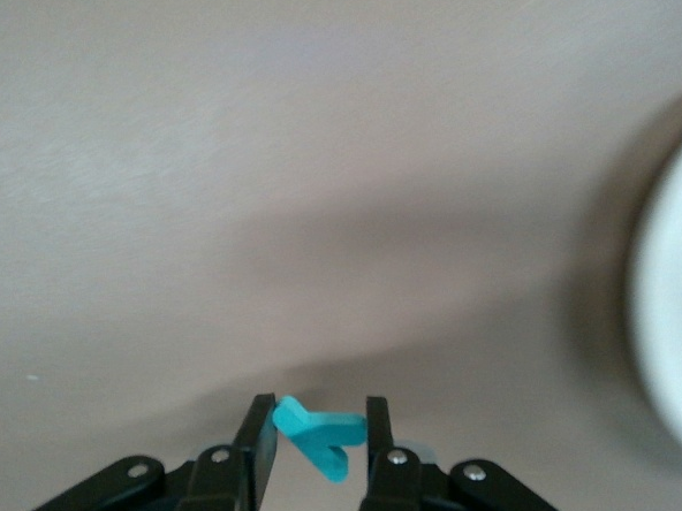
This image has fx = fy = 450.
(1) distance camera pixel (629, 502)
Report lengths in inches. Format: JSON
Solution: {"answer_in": 8}
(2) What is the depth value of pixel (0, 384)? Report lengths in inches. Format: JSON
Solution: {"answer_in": 7}
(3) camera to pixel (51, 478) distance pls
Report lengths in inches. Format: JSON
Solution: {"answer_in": 8}
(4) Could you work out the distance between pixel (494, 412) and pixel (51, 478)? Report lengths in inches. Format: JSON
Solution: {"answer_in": 8}
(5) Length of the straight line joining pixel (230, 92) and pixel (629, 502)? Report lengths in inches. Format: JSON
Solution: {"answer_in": 10}
